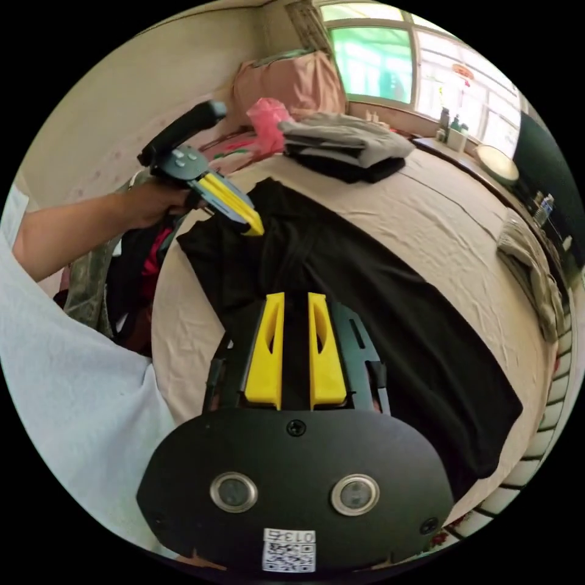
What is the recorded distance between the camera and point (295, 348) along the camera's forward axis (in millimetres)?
216

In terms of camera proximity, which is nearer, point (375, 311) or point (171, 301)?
point (375, 311)

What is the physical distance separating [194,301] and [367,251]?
0.309 metres

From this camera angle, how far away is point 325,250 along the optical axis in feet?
0.901

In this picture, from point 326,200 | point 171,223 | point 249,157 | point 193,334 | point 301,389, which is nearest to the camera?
point 301,389

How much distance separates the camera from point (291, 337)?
22.3 cm

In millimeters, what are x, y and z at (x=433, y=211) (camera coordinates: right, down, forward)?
(347, -208, 303)

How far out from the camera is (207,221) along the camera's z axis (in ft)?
1.141

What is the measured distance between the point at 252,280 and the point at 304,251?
0.097 meters

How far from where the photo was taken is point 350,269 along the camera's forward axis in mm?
252

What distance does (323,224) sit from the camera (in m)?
0.303

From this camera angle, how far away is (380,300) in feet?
0.734

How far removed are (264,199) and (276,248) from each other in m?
0.162

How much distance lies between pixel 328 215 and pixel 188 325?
32.6cm

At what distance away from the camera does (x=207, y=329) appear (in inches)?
9.54

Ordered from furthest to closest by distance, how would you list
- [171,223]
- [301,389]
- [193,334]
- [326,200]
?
[171,223], [326,200], [193,334], [301,389]

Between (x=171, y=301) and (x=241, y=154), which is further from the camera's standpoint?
(x=241, y=154)

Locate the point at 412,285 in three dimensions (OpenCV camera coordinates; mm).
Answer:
(185, -16, 224)

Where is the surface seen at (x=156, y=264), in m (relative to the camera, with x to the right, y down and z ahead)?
(-0.376, -0.086, 0.376)

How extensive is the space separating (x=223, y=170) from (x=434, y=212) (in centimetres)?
100.9

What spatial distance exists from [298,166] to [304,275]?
41.7 centimetres

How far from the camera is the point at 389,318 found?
0.212m

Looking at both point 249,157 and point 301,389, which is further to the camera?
point 249,157
